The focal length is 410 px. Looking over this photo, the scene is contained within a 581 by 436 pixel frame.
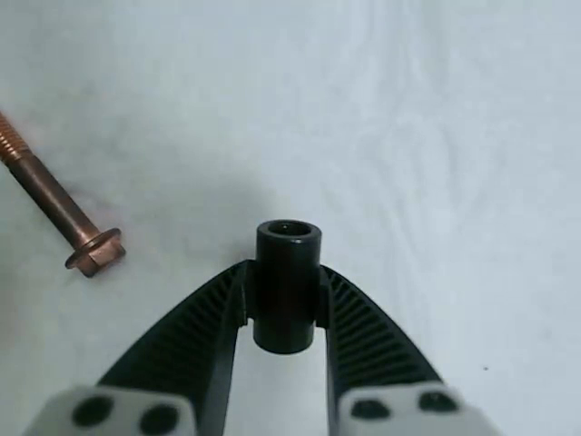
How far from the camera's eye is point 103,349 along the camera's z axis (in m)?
0.160

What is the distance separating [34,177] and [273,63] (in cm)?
8.9

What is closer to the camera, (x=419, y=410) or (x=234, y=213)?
(x=419, y=410)

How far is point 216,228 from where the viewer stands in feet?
0.489

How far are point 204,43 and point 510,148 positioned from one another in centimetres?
10.9

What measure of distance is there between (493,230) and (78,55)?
0.155 meters

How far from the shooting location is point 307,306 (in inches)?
5.05

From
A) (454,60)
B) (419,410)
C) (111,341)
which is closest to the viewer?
(419,410)

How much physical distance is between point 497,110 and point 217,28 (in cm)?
9.7

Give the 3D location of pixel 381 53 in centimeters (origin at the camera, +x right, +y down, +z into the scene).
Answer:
(2.7, -5.4, 13.5)

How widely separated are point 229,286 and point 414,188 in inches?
2.84

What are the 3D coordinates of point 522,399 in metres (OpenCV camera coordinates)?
(0.088, 0.071, 0.161)

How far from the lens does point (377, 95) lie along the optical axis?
0.137m

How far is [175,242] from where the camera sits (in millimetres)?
151

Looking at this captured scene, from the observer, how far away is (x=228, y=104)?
140 millimetres

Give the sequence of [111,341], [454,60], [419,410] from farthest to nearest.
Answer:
[111,341] → [454,60] → [419,410]

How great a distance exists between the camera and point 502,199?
0.472 feet

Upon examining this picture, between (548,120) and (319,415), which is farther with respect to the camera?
(319,415)

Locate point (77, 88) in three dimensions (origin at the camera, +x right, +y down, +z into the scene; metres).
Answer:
(-0.075, -0.044, 0.140)

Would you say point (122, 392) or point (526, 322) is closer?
point (122, 392)

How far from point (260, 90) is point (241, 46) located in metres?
0.015

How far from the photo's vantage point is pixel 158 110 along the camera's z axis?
0.141 metres

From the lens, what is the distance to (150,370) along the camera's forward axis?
3.36 inches
